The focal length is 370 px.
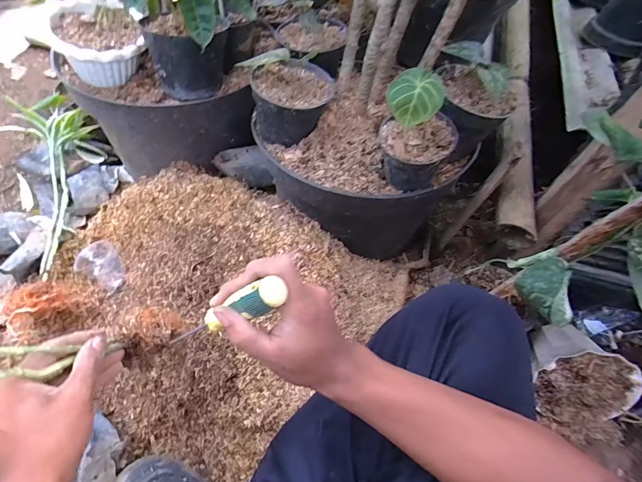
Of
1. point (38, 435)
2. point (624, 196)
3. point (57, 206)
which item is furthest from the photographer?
point (57, 206)

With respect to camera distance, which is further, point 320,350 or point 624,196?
point 624,196

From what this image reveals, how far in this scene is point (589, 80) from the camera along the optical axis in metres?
0.95

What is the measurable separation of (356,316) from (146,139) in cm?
46.9

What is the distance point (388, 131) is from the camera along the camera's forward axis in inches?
20.15

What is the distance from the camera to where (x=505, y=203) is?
1.982 ft

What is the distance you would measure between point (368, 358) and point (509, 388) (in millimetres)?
171

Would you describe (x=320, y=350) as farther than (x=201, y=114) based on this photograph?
No

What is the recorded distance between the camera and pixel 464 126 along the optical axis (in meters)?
0.54

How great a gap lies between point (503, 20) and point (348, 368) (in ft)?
3.67

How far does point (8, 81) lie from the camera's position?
104.8 cm

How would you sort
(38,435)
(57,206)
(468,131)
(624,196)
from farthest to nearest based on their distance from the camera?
(57,206)
(468,131)
(624,196)
(38,435)

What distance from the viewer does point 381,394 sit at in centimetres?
33.4

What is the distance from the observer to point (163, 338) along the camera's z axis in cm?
40.7

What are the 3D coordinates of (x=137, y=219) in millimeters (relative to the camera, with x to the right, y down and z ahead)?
(-341, -41, 670)

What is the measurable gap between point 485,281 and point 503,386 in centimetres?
29.8

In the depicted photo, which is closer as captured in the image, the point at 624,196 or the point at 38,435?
the point at 38,435

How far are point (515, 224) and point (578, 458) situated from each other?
0.34m

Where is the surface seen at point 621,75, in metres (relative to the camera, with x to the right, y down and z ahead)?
(0.690, -0.381, 0.907)

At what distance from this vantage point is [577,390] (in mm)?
604

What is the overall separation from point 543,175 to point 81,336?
1.05 m

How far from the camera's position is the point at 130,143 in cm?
64.6

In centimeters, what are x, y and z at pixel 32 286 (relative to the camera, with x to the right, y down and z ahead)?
(-44.3, 6.9, 54.3)
